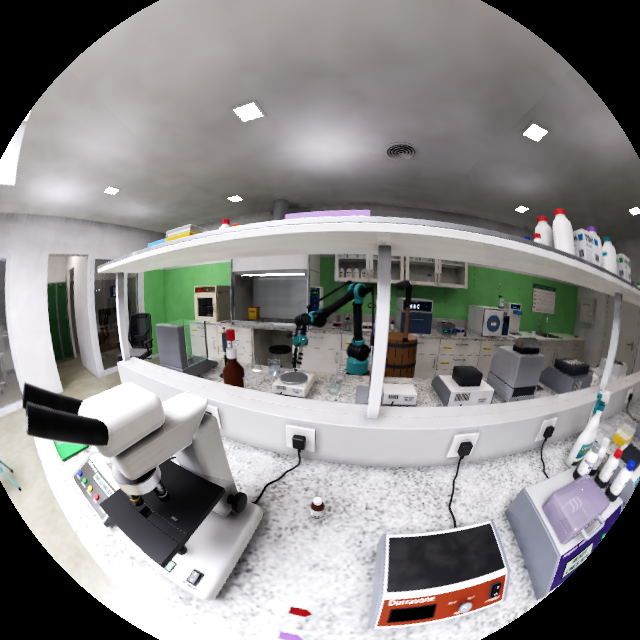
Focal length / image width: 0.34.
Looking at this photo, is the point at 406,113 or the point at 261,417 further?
the point at 406,113

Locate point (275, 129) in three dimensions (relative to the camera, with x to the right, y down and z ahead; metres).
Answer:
(-0.348, -1.490, 1.197)

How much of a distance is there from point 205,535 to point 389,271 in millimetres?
690

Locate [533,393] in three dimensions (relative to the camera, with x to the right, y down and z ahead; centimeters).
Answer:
(108.6, 37.4, 66.4)

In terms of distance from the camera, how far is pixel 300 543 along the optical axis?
26.8 centimetres

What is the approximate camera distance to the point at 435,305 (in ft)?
9.29

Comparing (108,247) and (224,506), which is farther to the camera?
(108,247)

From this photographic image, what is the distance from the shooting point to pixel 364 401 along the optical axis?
2.946ft

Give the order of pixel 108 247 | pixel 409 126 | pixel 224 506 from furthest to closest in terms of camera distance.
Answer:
pixel 108 247, pixel 409 126, pixel 224 506

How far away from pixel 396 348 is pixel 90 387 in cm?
429.6

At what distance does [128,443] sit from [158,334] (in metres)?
1.08

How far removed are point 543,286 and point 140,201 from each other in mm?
6504

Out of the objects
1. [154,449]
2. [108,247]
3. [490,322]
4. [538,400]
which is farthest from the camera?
[108,247]

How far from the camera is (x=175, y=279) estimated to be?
3759 mm

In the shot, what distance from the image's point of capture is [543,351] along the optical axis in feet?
6.45

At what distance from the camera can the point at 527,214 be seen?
69.99 inches

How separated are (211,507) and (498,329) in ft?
10.36

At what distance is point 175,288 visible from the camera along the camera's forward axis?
149.06 inches

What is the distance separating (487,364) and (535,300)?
1.79m

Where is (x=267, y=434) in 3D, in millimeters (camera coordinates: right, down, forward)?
(-156, 339, 565)

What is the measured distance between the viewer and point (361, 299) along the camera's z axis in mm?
1462

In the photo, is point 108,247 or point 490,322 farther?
point 108,247

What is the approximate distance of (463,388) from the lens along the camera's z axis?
78.0 cm
